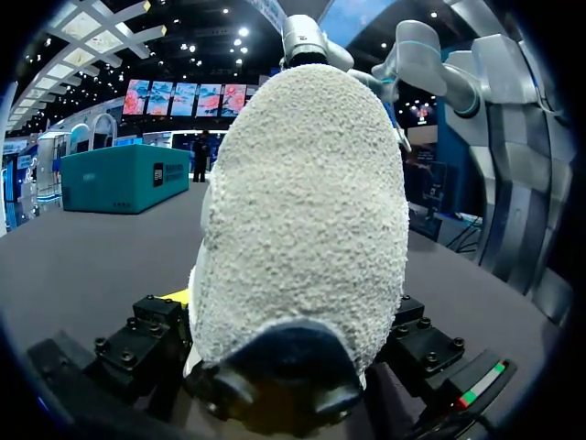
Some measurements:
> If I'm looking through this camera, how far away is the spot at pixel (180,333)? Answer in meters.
0.062 m or so.
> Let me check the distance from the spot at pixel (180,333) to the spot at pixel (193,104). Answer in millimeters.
Somewhere around 6255 mm.
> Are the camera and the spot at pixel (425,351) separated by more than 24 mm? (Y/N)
Y
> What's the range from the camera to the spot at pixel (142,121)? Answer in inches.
About 162.7 in.
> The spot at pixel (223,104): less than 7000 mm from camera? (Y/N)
Y
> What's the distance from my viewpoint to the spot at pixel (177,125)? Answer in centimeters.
458.6 cm.
